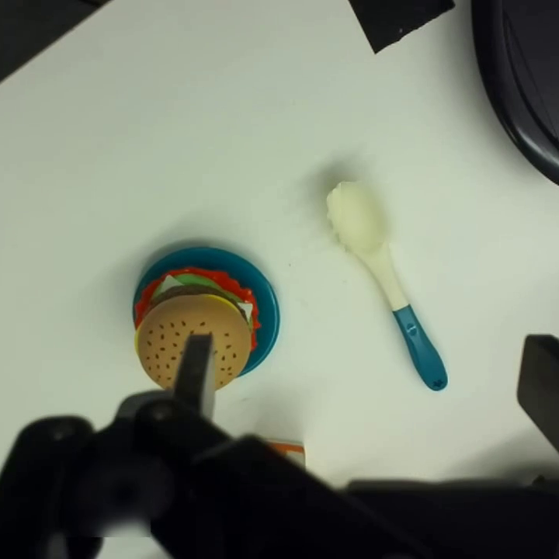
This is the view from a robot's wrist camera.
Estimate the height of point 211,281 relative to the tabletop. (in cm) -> Point 211,281 is 2.7 centimeters above the tabletop.
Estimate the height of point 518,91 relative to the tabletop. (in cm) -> Measured up from the tabletop, point 518,91 is at 3.1 centimeters.
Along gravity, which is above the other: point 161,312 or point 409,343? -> The one that's higher is point 161,312.
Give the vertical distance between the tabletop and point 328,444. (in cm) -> Relative to the tabletop, the height of point 328,444 is 0.0 centimeters.
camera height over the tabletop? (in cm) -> The lens's height over the tabletop is 36.1 centimeters.
